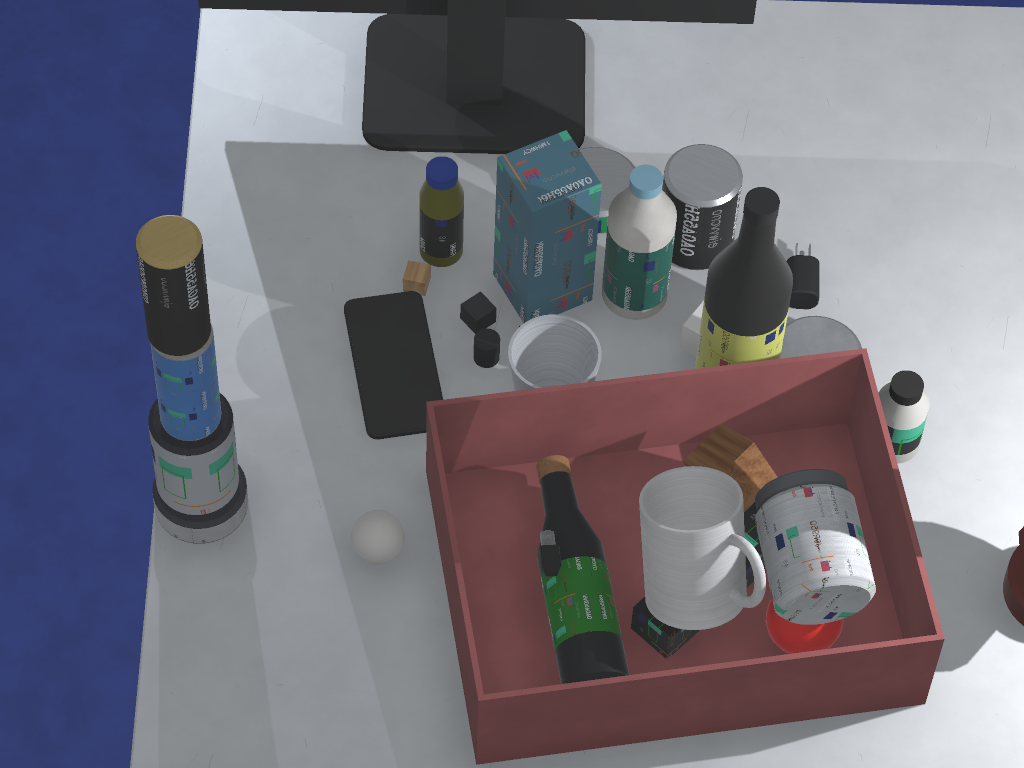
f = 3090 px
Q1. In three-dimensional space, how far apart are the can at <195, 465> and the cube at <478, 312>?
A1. The straight-line distance between the can at <195, 465> and the cube at <478, 312> is 0.35m.

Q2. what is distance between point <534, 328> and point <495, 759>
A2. Point <534, 328> and point <495, 759> sit about 0.40m from each other.

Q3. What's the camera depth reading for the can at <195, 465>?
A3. The depth of the can at <195, 465> is 2.69m.

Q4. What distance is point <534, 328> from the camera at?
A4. In this image, the depth of point <534, 328> is roughly 2.82m.

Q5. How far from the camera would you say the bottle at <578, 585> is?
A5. Along the camera's viewing axis, the bottle at <578, 585> is 2.71m out.

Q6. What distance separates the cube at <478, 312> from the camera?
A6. The z-distance from the camera to the cube at <478, 312> is 2.91m.

